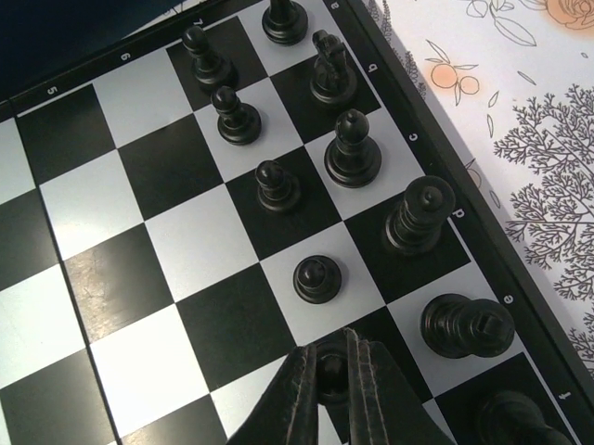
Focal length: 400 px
> depth check: the spot at pixel 311,60 vs the king @ 466,324, which is farther
spot at pixel 311,60
> Work out how much farther the board @ 103,277 lies from the camera than the black pawn @ 331,370 does. Use mm. Digits only.
50
> Compute the depth of the spot at pixel 217,342 in camera coordinates. Use mm. Digits only.
132
> how far is the board @ 103,277 from the spot at pixel 202,190 in real life
Use mm. Digits only.
45
> Which is nearer in depth, the spot at pixel 185,36 or the spot at pixel 576,420?
spot at pixel 576,420
> Please report the distance between the lens and the spot at pixel 202,190. Use mm. Digits only.
146
